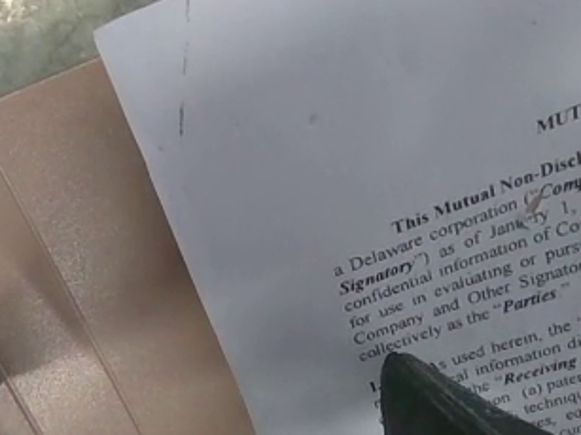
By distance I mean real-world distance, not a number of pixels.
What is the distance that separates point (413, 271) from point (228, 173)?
1.63 inches

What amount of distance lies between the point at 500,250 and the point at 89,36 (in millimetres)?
86

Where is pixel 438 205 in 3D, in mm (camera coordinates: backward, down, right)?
(-143, -2, 27)

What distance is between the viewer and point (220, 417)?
0.154 meters

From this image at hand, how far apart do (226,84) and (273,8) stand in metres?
0.015

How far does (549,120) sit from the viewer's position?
140 millimetres

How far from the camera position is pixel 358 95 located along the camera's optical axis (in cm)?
13.4

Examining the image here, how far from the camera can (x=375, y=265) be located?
0.145 m

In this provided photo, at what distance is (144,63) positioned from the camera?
12.8 cm

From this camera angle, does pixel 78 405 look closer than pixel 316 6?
No

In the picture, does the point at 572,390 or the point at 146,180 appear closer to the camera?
the point at 146,180

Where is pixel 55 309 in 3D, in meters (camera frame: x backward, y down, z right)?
(-0.141, 0.018, -0.046)

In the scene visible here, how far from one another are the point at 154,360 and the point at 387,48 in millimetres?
74

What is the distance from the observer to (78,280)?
0.458 feet

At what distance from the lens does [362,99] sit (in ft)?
0.442

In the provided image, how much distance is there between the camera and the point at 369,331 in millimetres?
151

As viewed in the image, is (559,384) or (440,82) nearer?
(440,82)

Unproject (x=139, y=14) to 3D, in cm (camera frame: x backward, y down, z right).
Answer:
(-12.5, -3.4, -2.5)

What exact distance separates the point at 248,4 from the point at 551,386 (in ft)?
0.329

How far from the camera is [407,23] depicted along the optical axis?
13.1cm

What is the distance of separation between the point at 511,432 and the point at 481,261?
0.171 ft
